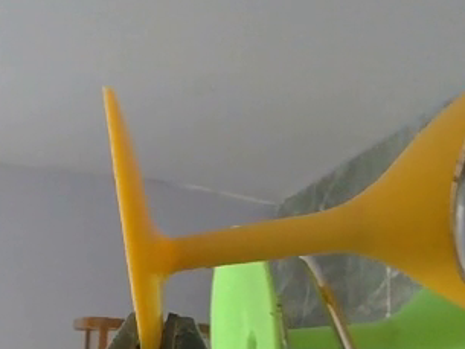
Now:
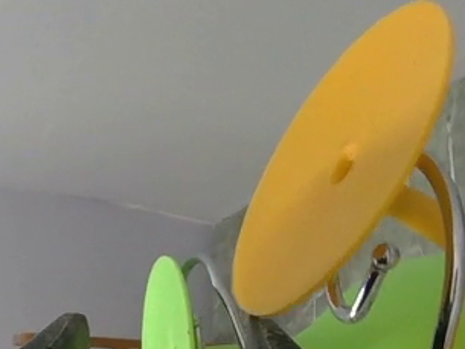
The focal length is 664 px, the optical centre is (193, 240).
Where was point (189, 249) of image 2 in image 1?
hidden
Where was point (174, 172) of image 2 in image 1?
[236, 150]
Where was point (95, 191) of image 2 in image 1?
[154, 172]
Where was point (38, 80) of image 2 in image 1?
[94, 54]
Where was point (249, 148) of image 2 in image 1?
[315, 122]
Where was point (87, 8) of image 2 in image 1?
out of view
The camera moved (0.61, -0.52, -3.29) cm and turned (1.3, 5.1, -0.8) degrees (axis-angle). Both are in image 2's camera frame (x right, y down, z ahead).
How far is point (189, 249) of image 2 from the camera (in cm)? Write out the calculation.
Match in image 1: hidden, so can't triangulate
Estimated depth ≈ 104.9 cm
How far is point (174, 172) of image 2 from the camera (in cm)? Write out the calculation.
Match in image 1: (236, 150)
Lens distortion: small
Without the rotation = (236, 150) rotated by (-1.3, -5.1, 0.8) degrees = (178, 166)
Parallax in y = 166 − 172 = -6 px, too small to triangulate
Estimated depth ≈ 86.7 cm
